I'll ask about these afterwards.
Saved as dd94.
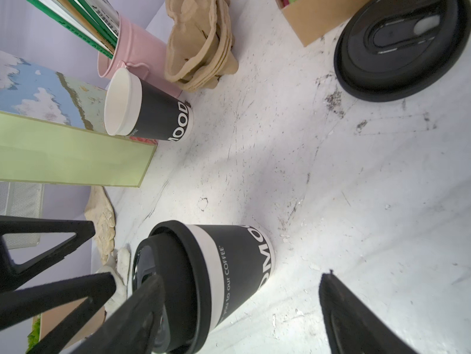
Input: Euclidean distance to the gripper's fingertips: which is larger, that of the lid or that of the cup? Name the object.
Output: the cup
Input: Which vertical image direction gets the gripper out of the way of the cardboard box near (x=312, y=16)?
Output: down
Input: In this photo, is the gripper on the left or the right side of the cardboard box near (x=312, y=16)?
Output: left
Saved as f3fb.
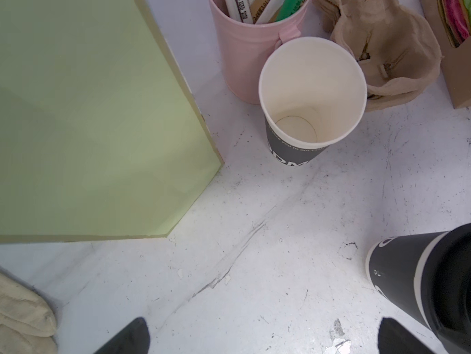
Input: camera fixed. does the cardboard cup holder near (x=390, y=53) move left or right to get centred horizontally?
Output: left
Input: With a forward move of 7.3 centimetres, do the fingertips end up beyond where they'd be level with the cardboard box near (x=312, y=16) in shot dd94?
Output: nope
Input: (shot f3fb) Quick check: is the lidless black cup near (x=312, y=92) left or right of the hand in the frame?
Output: right
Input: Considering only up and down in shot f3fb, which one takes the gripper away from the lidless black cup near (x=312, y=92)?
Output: down
